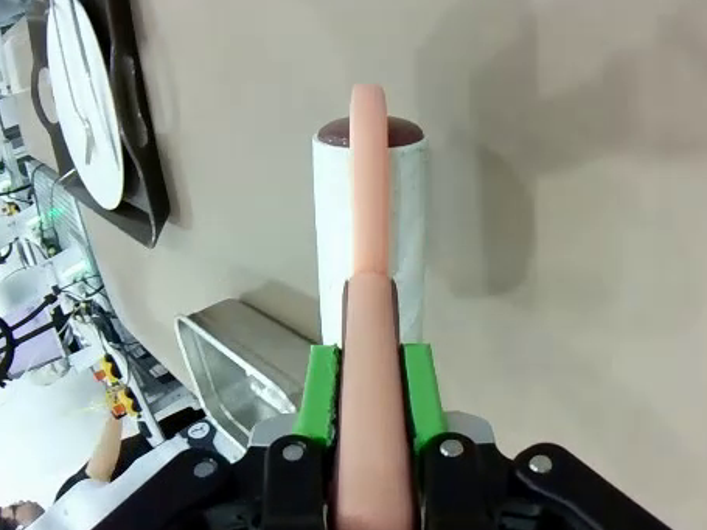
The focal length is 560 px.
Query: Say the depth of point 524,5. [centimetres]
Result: 18.7 cm or so.
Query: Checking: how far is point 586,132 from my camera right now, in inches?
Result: Close to 7.5 in.
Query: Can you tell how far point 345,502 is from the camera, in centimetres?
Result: It's 10.4 cm away.
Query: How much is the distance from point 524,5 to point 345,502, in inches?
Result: That's roughly 7.0 in.
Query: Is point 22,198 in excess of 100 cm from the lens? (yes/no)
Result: Yes
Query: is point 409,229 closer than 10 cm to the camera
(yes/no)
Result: No
